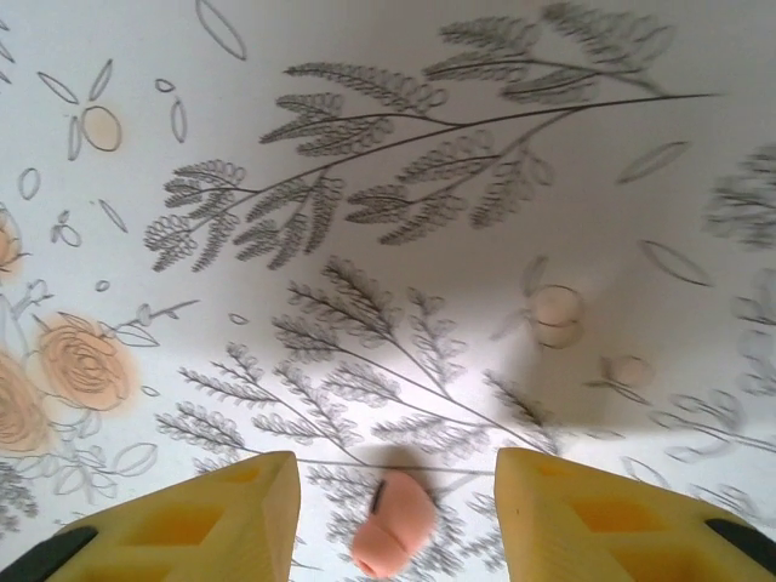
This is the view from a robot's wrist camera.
[INFO] the earbud up/down from approach axis (gripper frame): down by 2.2 centimetres
